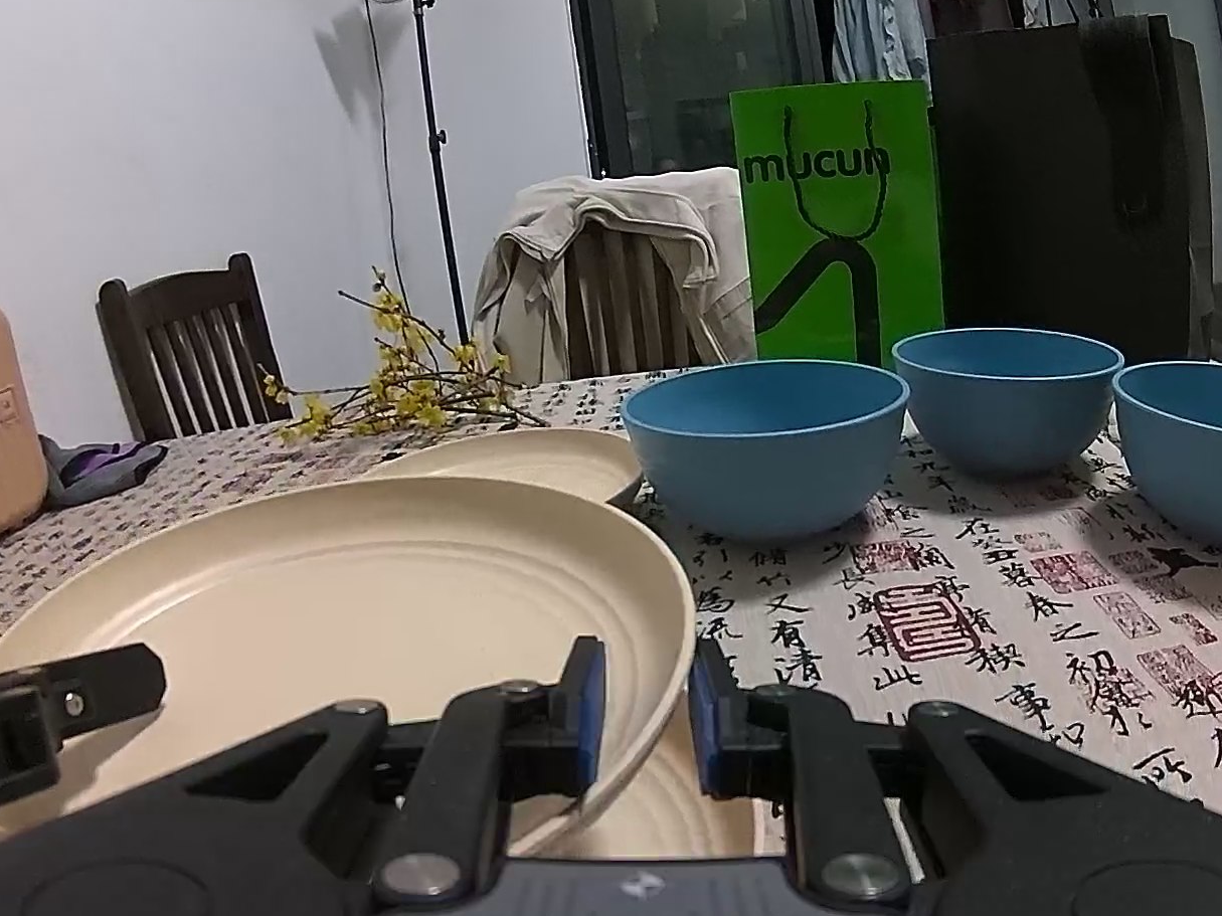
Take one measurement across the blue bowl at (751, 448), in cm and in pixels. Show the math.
Actual span ≈ 12.6 cm
Opposite edges: (636, 450), (896, 450)
Apparent span = 896 - 636 = 260 px
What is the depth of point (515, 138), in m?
1.852
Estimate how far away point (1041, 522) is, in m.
0.360
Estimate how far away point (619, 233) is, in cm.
136.0
